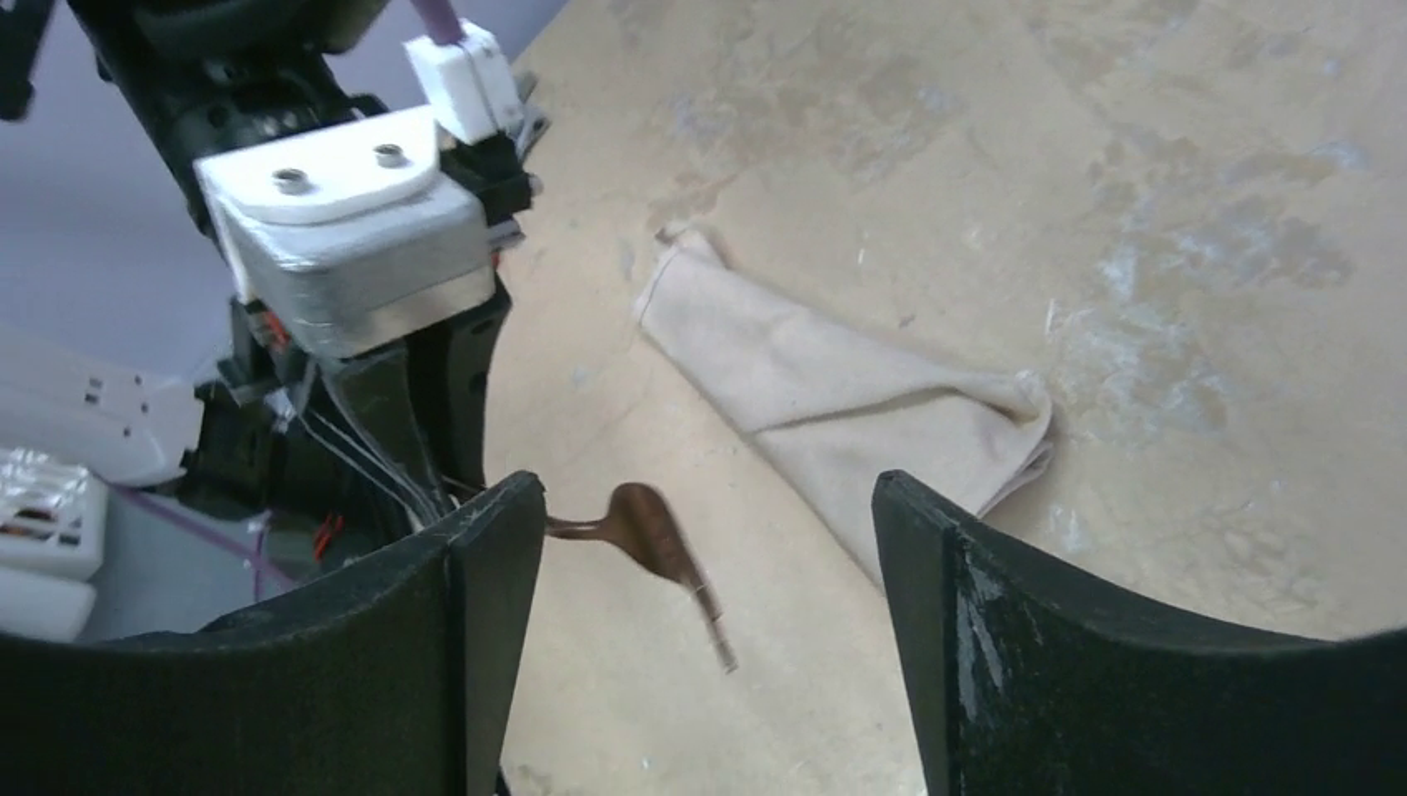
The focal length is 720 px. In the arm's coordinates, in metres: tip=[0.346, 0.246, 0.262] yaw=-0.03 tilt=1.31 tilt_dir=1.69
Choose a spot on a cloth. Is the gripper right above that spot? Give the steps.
Cloth: pixel (851, 407)
Where the gripper would land: (959, 602)
Error right in the picture ≈ -0.035 m
Error up in the picture ≈ 0.095 m
Picture right, in the arm's axes = (cos(yaw), sin(yaw)) = (cos(-0.03), sin(-0.03)) = (1.000, -0.030)
Picture up, in the arm's axes = (-sin(yaw), cos(yaw)) = (0.030, 1.000)
Move = error right × picture right + error up × picture up = -0.035 × (1.000, -0.030) + 0.095 × (0.030, 1.000) = (-0.032, 0.096) m
Target = tip + move = (0.346, 0.246) + (-0.032, 0.096) = (0.314, 0.342) m
Length of the move = √((-0.032)² + 0.096²) = 0.101 m
Lined up (within 0.02 m)? 0.101 ≥ 0.02, so no
